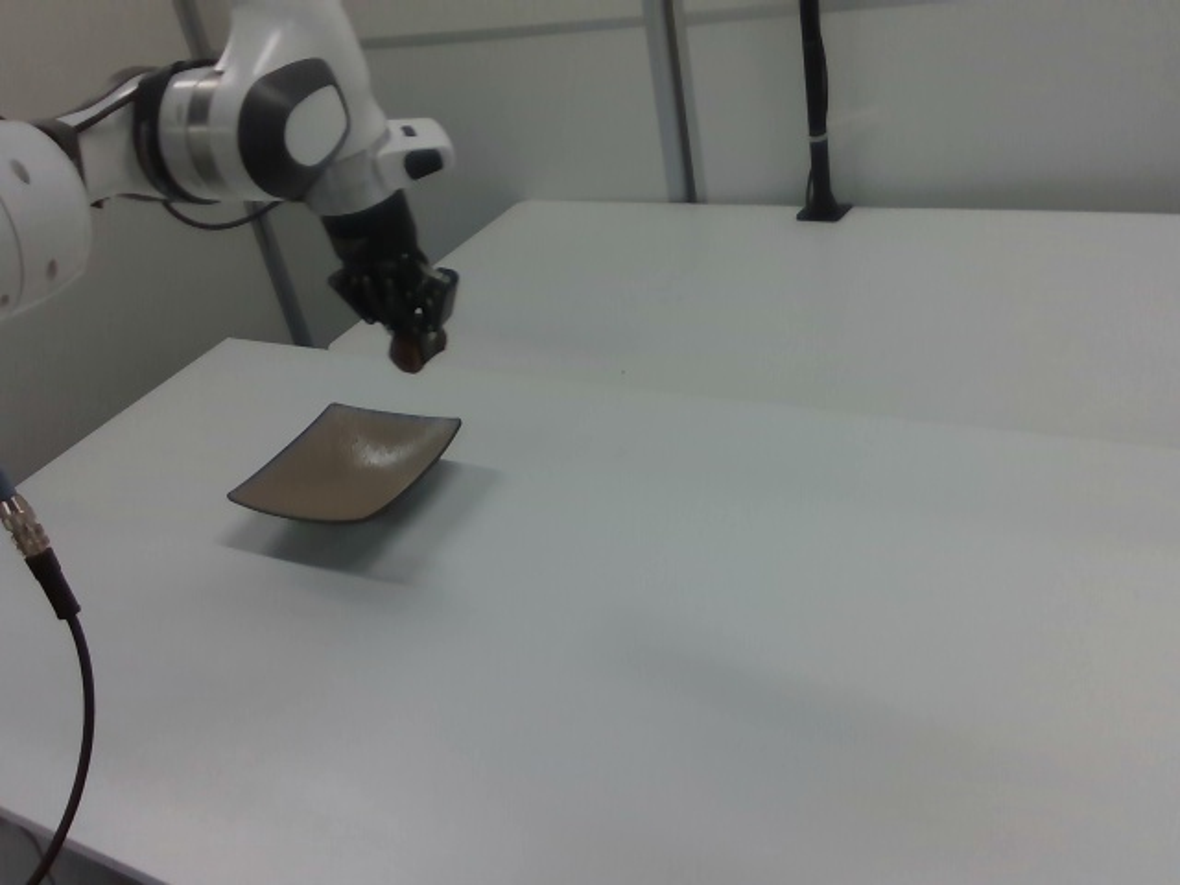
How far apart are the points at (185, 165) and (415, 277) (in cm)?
23.2
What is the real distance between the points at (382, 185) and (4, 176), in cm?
36.1
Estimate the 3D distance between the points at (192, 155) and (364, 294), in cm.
26.3
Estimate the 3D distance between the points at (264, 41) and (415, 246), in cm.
22.5
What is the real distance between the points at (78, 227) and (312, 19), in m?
0.28
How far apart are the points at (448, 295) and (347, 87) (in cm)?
20.9
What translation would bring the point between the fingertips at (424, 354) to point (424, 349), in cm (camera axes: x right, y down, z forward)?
0.4, -0.3, -2.4
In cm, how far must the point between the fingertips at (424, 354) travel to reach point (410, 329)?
2.8
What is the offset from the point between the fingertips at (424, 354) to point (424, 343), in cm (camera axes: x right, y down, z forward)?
0.4, -0.8, -2.9
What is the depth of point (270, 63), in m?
0.81
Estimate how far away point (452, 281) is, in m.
0.99
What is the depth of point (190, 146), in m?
0.80
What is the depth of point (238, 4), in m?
0.82
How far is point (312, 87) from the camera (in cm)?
81.4
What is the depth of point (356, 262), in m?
0.97
